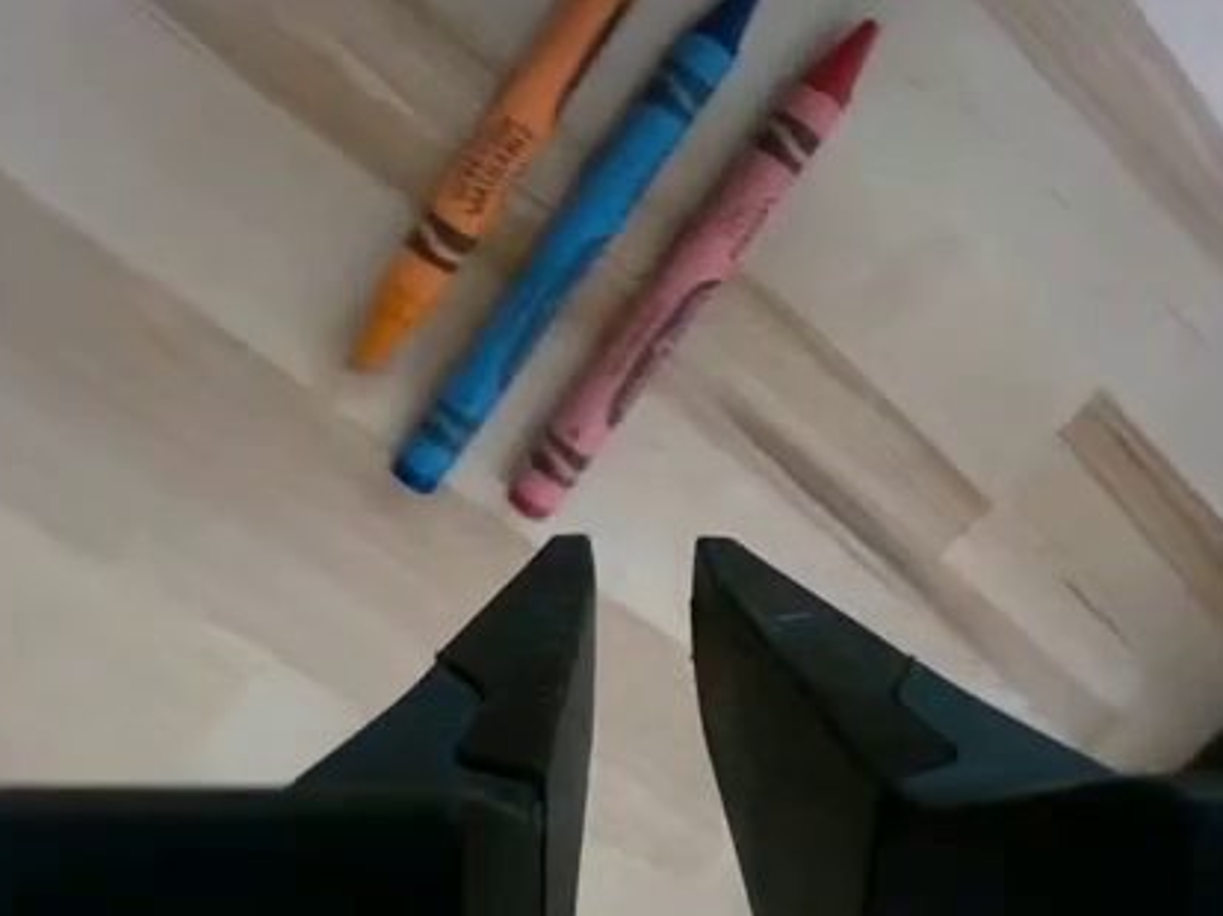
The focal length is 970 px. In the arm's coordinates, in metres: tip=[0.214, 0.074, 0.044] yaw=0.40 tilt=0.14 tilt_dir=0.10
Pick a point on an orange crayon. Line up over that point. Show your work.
Orange crayon: at (589, 31)
Spot straight below the gripper: (594, 412)
Gap right in the picture ≈ -0.001 m
Gap up in the picture ≈ 0.058 m
Picture right, in the arm's axes = (cos(yaw), sin(yaw)) = (cos(0.40), sin(0.40)) = (0.921, 0.389)
Picture up, in the arm's axes = (-sin(yaw), cos(yaw)) = (-0.389, 0.921)
Move = gap right × picture right + gap up × picture up = -0.001 × (0.921, 0.389) + 0.058 × (-0.389, 0.921) = (-0.023, 0.053) m
New position = tip + move = (0.214, 0.074) + (-0.023, 0.053) = (0.191, 0.127) m
Length of the move = √((-0.023)² + 0.053²) = 0.058 m
Lined up to begin with (within 0.02 m)? 0.058 ≥ 0.02, so no
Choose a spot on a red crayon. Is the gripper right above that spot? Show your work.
Red crayon: at (701, 267)
Spot straight below the gripper: (594, 412)
Gap right in the picture ≈ 0.017 m
Gap up in the picture ≈ 0.023 m
Picture right, in the arm's axes = (cos(yaw), sin(yaw)) = (cos(0.40), sin(0.40)) = (0.921, 0.389)
Picture up, in the arm's axes = (-sin(yaw), cos(yaw)) = (-0.389, 0.921)
Move = gap right × picture right + gap up × picture up = 0.017 × (0.921, 0.389) + 0.023 × (-0.389, 0.921) = (0.007, 0.028) m
New position = tip + move = (0.214, 0.074) + (0.007, 0.028) = (0.221, 0.102) m
Length of the move = √(0.007² + 0.028²) = 0.029 m
Lined up (within 0.02 m)? 0.029 ≥ 0.02, so no
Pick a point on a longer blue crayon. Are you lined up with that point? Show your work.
Longer blue crayon: at (615, 181)
Spot straight below the gripper: (594, 412)
Gap right in the picture ≈ 0.003 m
Gap up in the picture ≈ 0.037 m
Picture right, in the arm's axes = (cos(yaw), sin(yaw)) = (cos(0.40), sin(0.40)) = (0.921, 0.389)
Picture up, in the arm's axes = (-sin(yaw), cos(yaw)) = (-0.389, 0.921)
Move = gap right × picture right + gap up × picture up = 0.003 × (0.921, 0.389) + 0.037 × (-0.389, 0.921) = (-0.012, 0.035) m
New position = tip + move = (0.214, 0.074) + (-0.012, 0.035) = (0.202, 0.109) m
Length of the move = √((-0.012)² + 0.035²) = 0.037 m
Lined up (within 0.02 m)? 0.037 ≥ 0.02, so no
